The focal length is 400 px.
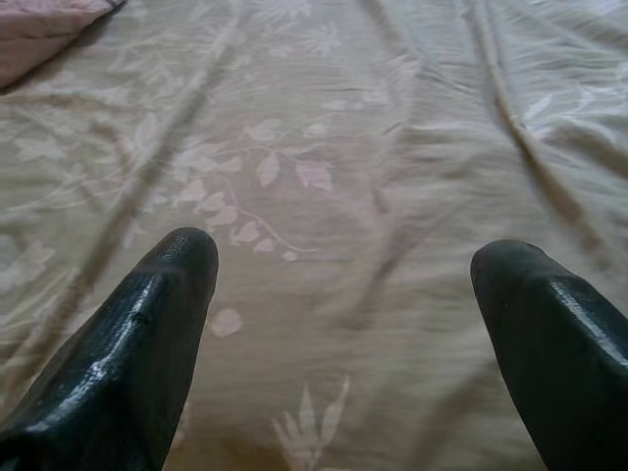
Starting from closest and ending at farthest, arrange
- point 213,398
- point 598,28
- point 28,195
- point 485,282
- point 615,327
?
point 615,327, point 485,282, point 213,398, point 28,195, point 598,28

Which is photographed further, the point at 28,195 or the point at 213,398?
the point at 28,195

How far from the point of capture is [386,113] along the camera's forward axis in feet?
1.31

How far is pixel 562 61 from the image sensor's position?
0.41m

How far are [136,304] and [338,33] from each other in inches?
19.76

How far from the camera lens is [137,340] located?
0.201 ft

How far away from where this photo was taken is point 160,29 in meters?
0.54

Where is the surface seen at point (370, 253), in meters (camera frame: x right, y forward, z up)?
(0.044, 0.312, -0.015)

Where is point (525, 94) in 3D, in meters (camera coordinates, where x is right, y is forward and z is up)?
(0.210, 0.391, 0.138)

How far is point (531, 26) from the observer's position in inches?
18.05

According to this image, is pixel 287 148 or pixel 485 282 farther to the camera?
pixel 287 148

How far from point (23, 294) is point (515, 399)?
1.231 feet

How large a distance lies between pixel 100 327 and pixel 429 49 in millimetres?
480

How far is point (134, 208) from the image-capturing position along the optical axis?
1.202 feet

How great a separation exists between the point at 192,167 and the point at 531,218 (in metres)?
0.30

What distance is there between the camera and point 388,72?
1.432 ft

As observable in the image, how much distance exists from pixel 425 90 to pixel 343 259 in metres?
0.22

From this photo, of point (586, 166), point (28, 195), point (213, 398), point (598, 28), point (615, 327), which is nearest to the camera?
point (615, 327)

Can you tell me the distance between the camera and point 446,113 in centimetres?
38.7

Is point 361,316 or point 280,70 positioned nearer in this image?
point 361,316

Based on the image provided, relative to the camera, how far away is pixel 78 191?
38.6cm

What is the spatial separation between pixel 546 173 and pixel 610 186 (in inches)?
1.91

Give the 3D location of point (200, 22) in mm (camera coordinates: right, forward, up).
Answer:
(-155, 542, 290)
